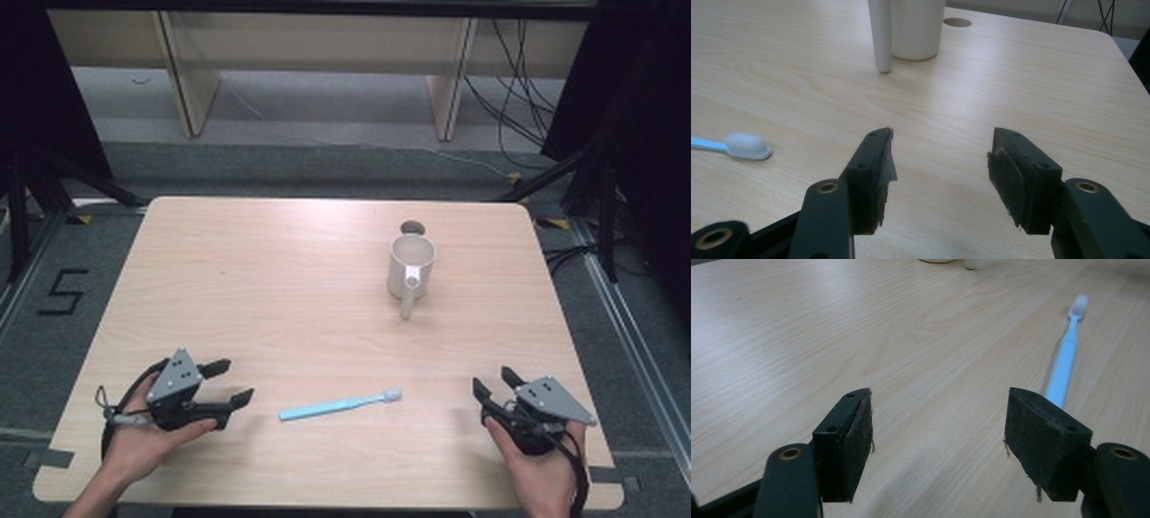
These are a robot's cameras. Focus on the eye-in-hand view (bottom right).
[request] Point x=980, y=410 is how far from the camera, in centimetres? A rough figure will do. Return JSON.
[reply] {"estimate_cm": 16}
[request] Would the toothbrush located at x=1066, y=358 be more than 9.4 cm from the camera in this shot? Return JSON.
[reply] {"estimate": true}
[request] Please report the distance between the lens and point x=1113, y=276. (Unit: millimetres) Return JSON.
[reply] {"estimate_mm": 329}
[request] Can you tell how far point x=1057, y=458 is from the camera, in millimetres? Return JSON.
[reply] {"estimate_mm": 69}
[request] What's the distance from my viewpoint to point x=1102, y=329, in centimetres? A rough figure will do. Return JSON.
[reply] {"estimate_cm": 24}
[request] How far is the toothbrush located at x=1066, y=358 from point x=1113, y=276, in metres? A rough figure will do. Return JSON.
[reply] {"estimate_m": 0.23}
